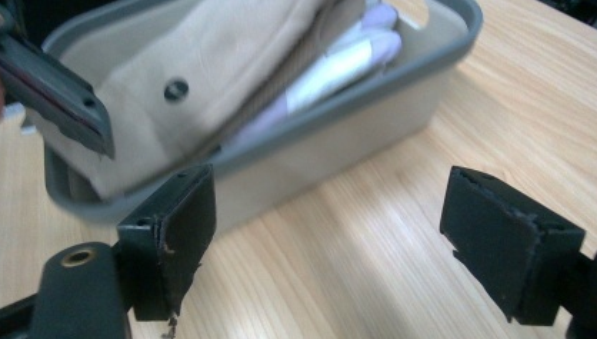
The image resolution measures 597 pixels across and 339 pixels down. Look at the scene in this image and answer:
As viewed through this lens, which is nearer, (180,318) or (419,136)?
(180,318)

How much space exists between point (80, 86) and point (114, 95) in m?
0.081

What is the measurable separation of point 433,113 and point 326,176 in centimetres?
9.7

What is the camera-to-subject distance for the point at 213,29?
18.1 cm

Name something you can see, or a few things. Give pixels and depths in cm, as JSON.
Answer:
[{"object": "dark button", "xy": [176, 90], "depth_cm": 17.6}]

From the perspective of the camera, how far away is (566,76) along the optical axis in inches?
10.36

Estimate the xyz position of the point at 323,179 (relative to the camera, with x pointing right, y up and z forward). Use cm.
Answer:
(1.9, -0.7, 23.2)

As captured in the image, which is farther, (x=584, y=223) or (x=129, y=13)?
(x=129, y=13)

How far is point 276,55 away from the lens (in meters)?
0.181

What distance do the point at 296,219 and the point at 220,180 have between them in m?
0.078

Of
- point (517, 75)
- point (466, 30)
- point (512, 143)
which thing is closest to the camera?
point (466, 30)

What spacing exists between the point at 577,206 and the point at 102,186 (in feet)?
0.953

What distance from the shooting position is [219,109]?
0.177 metres

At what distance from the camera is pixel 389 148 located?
0.246m

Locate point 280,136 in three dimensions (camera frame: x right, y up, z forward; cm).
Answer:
(-0.9, 1.7, 16.1)

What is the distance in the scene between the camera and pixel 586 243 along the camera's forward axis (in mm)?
191

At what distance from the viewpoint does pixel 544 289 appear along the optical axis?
0.222 ft

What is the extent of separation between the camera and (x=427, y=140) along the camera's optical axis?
0.245m
